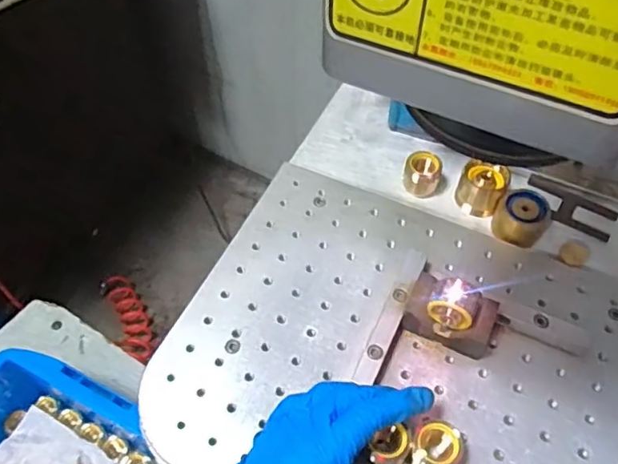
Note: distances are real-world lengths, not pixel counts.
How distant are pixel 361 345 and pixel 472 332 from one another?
3.11 inches

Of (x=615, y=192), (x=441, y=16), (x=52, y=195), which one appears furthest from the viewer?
(x=52, y=195)

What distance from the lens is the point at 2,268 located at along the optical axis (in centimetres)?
106.7

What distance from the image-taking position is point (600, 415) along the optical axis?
389mm

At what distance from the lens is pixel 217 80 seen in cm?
127.0

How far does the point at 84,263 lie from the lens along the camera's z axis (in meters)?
1.21

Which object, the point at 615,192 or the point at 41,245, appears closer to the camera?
the point at 615,192

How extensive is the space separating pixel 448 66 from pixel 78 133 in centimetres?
101.0

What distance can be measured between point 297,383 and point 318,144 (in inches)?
9.54

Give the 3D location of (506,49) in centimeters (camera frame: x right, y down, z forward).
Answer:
(5.2, -4.8, 15.0)

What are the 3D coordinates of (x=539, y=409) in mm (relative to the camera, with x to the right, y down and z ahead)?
(159, 122, 390)

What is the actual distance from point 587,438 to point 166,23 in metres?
0.99

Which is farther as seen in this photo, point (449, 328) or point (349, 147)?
point (349, 147)

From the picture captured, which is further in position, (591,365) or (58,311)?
(58,311)

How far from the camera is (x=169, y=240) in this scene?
4.440ft

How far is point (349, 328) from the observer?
0.42 meters

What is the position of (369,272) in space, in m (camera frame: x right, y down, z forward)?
(0.048, 0.032, 0.451)

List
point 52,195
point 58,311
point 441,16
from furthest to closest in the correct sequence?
point 52,195 → point 58,311 → point 441,16

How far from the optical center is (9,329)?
69.8cm

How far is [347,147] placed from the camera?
0.54 metres

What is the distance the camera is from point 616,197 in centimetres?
49.4

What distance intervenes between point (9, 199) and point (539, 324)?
35.47 inches

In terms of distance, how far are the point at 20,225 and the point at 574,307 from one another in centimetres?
94.2
